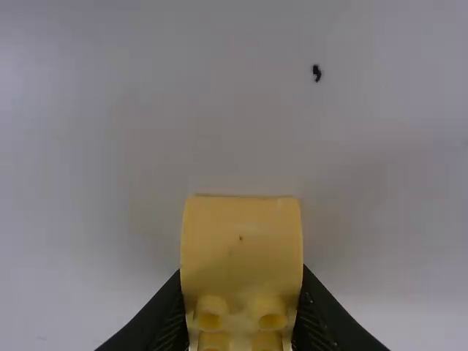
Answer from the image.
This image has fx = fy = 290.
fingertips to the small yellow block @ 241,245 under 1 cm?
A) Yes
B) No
B) No

